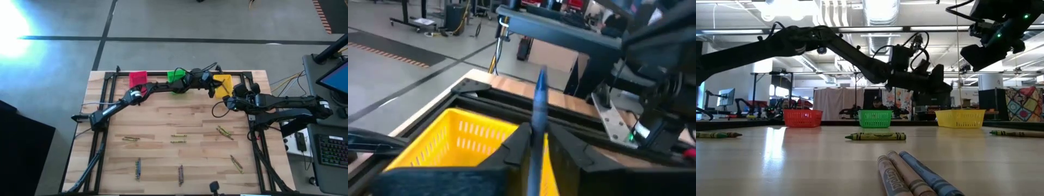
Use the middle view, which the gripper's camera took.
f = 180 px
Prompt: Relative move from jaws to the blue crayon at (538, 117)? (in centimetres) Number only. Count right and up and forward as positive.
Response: (-0.1, +0.9, -0.2)

